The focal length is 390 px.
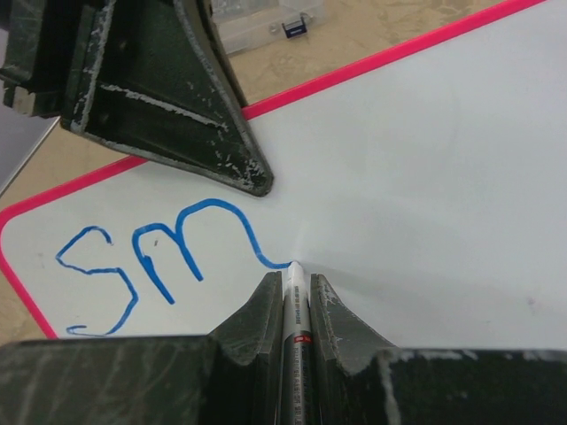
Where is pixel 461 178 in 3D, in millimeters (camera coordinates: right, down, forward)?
(83, -16, 176)

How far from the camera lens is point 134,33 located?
149 mm

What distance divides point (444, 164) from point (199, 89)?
0.368 feet

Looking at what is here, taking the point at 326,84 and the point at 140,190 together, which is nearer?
the point at 326,84

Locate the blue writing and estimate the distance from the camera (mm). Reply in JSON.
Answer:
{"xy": [151, 271], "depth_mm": 204}

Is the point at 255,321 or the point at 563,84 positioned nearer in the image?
the point at 255,321

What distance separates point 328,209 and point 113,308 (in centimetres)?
12.9

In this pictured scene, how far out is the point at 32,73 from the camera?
0.448 feet

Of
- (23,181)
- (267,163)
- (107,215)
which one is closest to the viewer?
(267,163)

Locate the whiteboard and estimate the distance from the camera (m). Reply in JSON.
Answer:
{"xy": [497, 177], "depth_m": 0.175}

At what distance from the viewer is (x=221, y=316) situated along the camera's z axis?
20.9 cm

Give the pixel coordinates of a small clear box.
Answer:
[267, 22]

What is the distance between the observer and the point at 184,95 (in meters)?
0.159

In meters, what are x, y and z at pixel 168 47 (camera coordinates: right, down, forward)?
(-0.044, -0.064, 0.151)

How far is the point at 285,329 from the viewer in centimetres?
10.9

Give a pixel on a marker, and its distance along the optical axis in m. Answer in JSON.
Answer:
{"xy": [297, 312], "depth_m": 0.117}

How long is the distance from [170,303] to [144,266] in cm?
2.4

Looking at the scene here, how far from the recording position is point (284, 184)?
7.17 inches

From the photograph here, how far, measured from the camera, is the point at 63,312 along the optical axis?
0.214 m

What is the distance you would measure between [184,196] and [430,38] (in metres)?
0.130

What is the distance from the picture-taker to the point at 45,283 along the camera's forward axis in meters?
0.211
